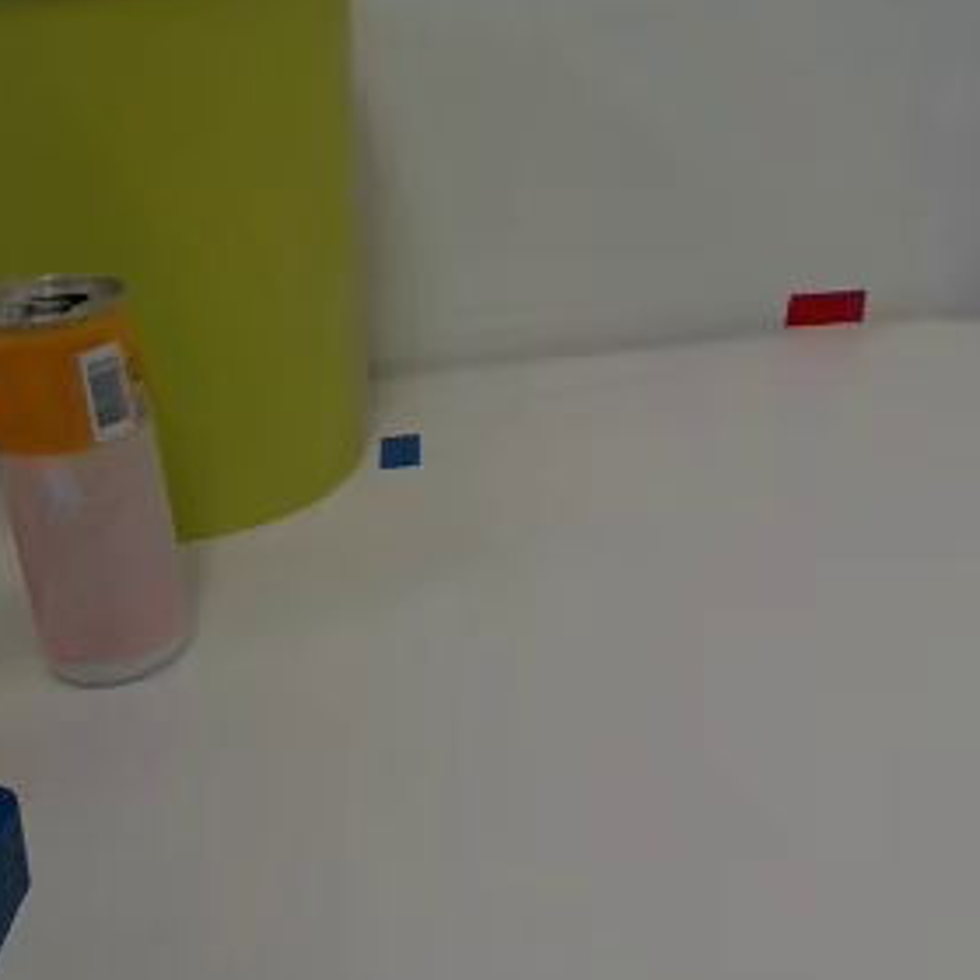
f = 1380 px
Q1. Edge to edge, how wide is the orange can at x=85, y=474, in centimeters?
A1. Just about 5.0 cm.

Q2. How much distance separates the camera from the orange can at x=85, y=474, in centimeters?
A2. That's 44.1 cm.

